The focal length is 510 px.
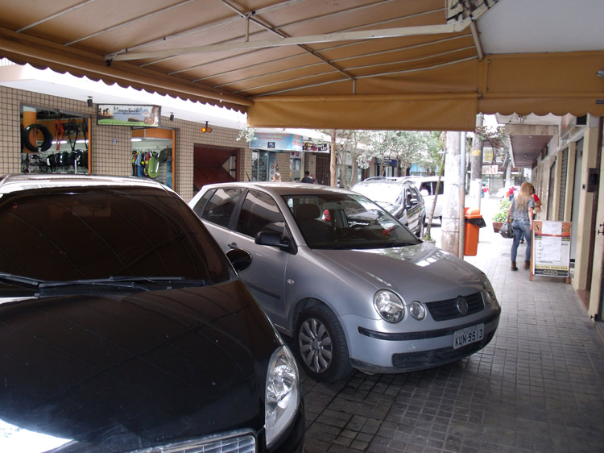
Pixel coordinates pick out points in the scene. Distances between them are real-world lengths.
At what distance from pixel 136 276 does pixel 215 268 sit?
1.69 ft

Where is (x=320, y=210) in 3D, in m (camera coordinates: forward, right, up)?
(5.37, 0.20, 0.17)

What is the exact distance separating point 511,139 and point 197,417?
638 inches

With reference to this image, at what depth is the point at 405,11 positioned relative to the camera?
4617mm

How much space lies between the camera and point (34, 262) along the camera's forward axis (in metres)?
2.79

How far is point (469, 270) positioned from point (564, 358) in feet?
4.78

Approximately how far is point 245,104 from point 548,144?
1311 cm

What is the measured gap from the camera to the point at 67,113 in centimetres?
1294

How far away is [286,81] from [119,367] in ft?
16.6

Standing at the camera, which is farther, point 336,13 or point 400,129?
point 400,129

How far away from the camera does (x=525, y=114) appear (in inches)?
214

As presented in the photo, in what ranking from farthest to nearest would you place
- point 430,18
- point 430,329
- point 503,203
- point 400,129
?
point 503,203 > point 400,129 > point 430,18 > point 430,329

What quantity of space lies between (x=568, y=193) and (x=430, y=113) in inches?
219

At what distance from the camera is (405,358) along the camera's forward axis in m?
3.97

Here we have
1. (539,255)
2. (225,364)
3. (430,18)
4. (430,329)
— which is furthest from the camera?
(539,255)

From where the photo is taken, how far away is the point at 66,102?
1272 cm

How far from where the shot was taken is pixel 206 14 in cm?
452

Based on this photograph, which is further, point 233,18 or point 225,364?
point 233,18

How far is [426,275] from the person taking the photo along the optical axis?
4348 millimetres

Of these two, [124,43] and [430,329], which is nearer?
[430,329]

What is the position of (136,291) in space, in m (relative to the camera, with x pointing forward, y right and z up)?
(2.75, -0.90, -0.35)

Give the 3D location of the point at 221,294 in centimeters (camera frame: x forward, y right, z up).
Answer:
(285, -45, -38)

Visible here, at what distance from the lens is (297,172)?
26672mm
